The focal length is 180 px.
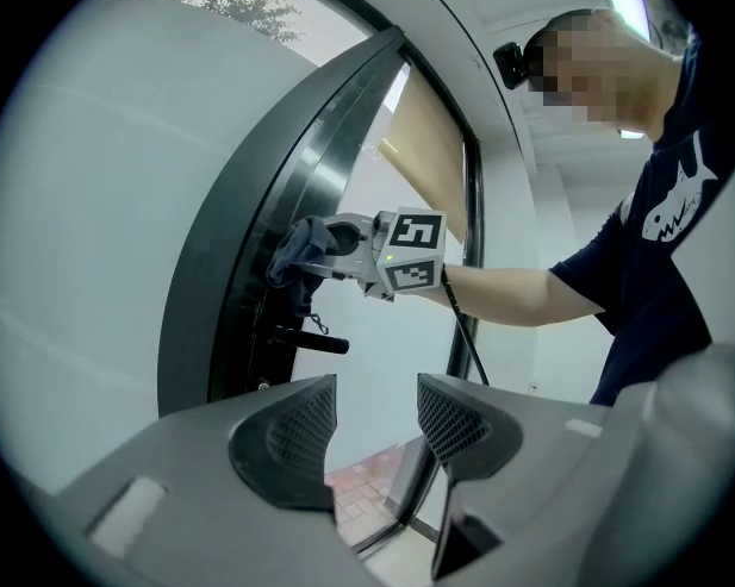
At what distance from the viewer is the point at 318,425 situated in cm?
7.4

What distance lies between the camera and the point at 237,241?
179mm

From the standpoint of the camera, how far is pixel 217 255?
16.4 centimetres

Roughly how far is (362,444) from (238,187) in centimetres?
58.8

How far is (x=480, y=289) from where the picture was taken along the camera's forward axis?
0.248 meters

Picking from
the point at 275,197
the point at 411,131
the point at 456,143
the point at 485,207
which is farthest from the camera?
the point at 485,207

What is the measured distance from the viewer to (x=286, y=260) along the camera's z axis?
19.4cm

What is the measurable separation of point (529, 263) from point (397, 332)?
0.786 m

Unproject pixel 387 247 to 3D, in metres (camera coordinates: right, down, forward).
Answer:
(0.021, -0.048, 0.180)

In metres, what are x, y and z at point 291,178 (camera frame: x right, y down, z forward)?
(-0.113, -0.170, 0.228)

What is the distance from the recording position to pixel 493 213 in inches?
34.06

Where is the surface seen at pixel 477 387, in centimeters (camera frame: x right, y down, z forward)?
(4.5, 3.9, 6.2)

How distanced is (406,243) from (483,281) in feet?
0.520

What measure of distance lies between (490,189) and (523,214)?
0.931ft

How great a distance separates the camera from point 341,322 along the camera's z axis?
0.350 meters

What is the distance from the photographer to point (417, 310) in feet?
1.737

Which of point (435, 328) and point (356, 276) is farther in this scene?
point (435, 328)

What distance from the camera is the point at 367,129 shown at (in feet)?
1.191

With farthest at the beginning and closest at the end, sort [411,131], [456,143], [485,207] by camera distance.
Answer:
1. [485,207]
2. [456,143]
3. [411,131]

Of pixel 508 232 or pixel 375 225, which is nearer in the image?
pixel 375 225

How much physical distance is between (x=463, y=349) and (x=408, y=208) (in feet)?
2.528

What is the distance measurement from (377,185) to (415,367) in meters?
0.534

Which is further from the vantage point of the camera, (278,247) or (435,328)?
(435,328)
